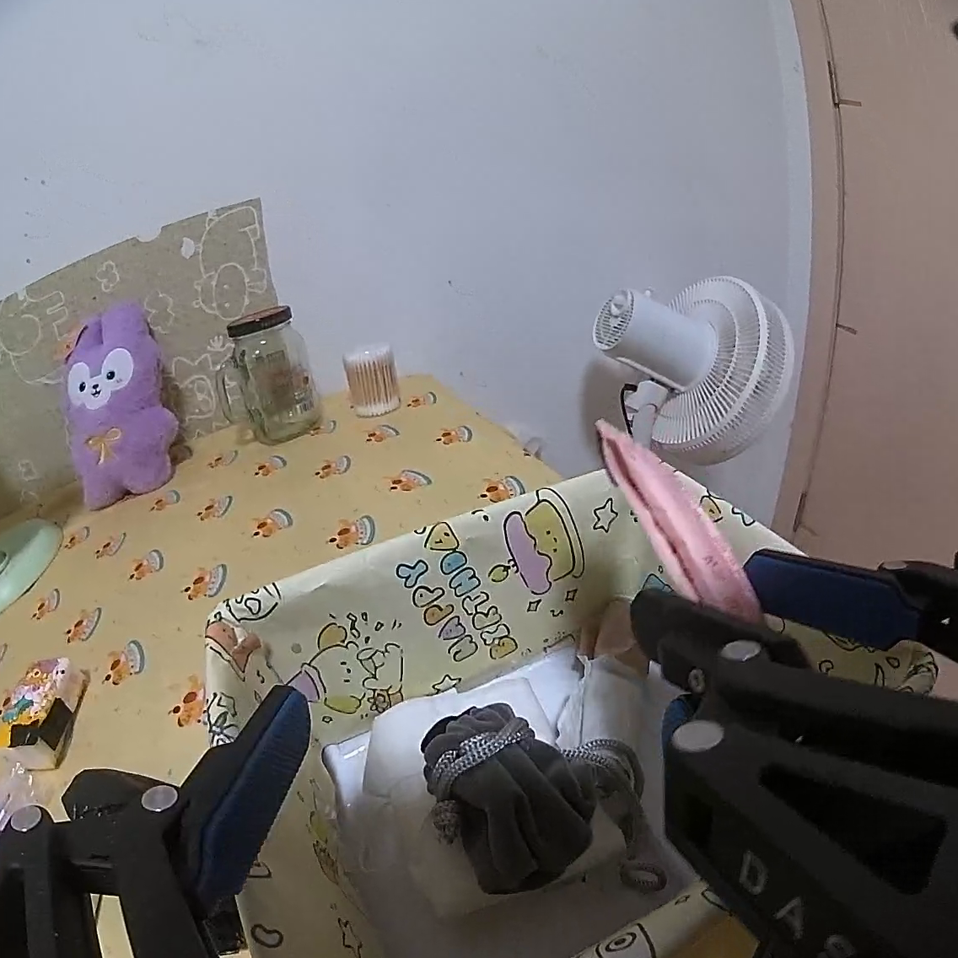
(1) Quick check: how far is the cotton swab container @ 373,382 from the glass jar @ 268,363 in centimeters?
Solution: around 11.6 cm
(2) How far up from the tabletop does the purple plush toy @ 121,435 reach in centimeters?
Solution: around 18.6 cm
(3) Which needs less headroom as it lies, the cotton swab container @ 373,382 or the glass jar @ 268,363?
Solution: the cotton swab container
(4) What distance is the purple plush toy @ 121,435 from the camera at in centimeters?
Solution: around 43.8 cm
